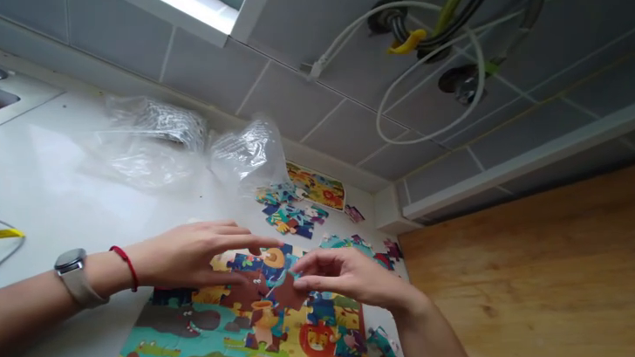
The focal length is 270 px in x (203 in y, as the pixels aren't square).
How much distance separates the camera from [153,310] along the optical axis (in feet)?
0.861

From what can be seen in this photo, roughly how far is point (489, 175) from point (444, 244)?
0.584 ft

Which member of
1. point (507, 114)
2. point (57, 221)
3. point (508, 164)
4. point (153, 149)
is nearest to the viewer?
point (57, 221)

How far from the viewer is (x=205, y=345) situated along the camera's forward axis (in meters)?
0.269

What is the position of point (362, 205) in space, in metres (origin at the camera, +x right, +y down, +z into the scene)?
(0.099, 0.084, 0.638)

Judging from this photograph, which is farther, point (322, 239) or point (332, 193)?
point (332, 193)

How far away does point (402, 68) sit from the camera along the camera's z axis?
45.5cm

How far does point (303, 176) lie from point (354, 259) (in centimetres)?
31.2

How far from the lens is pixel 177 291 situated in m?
0.289

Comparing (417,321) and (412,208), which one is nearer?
(417,321)

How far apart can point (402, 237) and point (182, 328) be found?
1.578 ft

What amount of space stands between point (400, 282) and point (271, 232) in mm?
218

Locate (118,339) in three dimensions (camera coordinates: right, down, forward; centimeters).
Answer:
(-19.5, 21.1, 22.7)

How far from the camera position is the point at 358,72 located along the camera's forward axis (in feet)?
1.484

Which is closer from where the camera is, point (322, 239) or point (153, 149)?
point (153, 149)

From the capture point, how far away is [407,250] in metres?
0.591

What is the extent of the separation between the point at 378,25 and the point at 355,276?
43.1 centimetres

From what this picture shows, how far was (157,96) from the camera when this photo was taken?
1.498ft

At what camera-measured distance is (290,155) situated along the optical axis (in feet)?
1.989

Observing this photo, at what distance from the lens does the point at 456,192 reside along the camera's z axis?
0.535 metres

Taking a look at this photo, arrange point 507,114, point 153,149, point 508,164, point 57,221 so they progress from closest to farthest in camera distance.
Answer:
1. point 57,221
2. point 153,149
3. point 508,164
4. point 507,114

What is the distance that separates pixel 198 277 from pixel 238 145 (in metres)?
0.253

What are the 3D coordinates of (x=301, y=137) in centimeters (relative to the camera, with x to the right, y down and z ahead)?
(-3.7, -11.1, 57.2)
